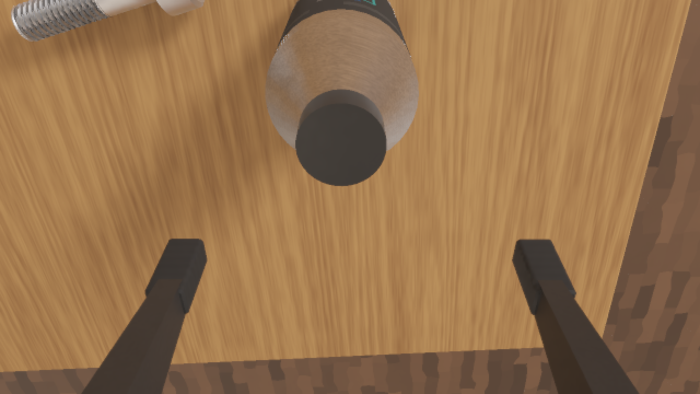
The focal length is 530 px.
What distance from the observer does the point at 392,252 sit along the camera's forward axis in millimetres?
384

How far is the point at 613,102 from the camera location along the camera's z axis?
0.325 meters

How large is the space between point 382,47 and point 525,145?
179 millimetres

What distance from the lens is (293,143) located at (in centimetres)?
21.3

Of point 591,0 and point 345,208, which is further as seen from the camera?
point 345,208

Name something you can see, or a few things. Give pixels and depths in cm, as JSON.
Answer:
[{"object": "bottle", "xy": [341, 87], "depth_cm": 18.0}]

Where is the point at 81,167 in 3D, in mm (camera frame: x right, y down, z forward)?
(-177, -19, 346)

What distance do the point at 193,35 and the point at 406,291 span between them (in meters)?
0.235

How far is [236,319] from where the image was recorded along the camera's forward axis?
417mm

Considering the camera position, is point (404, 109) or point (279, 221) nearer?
point (404, 109)

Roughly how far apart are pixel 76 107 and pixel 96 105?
0.013 m

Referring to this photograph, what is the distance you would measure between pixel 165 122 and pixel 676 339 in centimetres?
140.9

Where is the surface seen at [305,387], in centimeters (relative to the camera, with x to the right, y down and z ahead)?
(-11.7, 50.6, 139.2)

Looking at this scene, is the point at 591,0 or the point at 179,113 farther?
the point at 179,113

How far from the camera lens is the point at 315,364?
1347 mm

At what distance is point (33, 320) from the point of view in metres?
0.416

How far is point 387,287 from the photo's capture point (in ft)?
1.315

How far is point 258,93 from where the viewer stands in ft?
1.053
